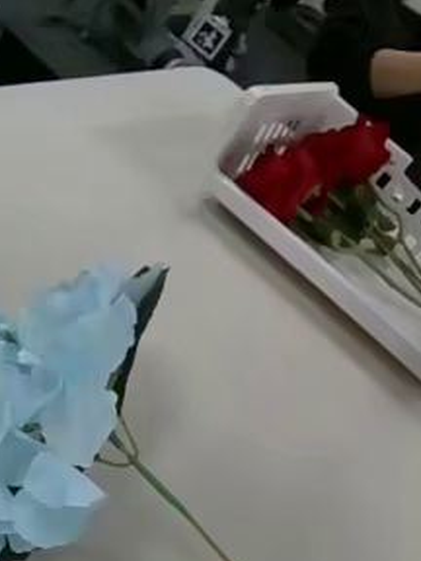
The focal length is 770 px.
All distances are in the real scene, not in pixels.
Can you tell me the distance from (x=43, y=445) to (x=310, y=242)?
54.9 cm

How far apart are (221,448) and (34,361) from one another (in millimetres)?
195

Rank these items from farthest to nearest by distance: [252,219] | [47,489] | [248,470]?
[252,219] > [248,470] > [47,489]

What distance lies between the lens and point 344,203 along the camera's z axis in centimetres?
86.8

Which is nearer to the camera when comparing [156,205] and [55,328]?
[55,328]

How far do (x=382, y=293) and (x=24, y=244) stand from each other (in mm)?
431

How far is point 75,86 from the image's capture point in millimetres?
827

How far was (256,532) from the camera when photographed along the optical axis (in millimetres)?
471

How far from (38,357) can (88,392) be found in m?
0.03

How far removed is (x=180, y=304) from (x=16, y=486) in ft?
0.97

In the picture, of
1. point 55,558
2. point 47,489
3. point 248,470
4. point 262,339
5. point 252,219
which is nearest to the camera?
point 47,489

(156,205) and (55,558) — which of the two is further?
(156,205)

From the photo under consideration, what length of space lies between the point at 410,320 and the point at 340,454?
0.976 feet

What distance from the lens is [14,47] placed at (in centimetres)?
234.7

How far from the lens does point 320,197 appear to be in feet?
2.78

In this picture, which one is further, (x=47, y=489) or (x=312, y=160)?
(x=312, y=160)

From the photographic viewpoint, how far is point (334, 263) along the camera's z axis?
0.83 m

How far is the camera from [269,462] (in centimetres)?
52.9

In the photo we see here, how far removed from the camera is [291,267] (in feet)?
2.56

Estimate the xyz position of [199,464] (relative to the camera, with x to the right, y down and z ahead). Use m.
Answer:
(-0.007, 0.119, 0.490)

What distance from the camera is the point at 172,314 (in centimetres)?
60.4

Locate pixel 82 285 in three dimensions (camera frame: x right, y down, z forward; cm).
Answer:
(-6.0, 0.3, 36.9)

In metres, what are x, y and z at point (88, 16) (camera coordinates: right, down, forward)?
(-0.498, -1.089, 3.227)
